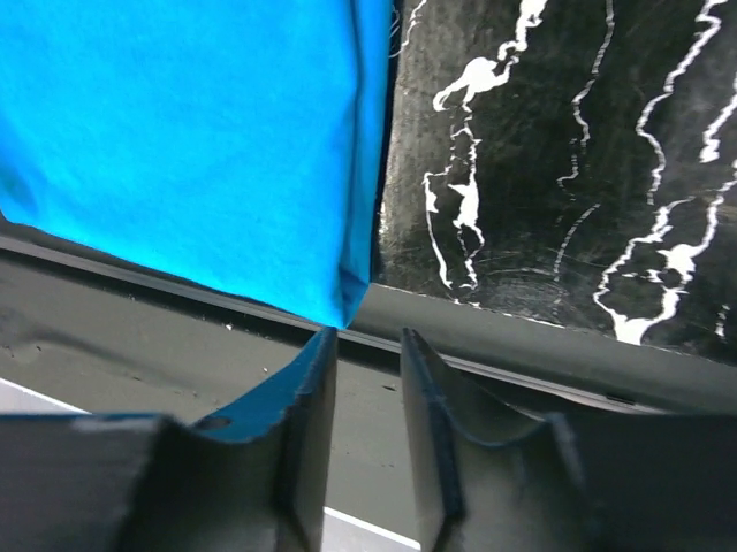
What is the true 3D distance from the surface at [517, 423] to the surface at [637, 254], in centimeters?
It comes to 9.2cm.

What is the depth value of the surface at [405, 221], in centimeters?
That's 16.0cm.

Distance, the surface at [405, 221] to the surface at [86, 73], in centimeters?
roughly 12.9cm

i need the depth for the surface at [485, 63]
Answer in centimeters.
Approximately 12.7cm.

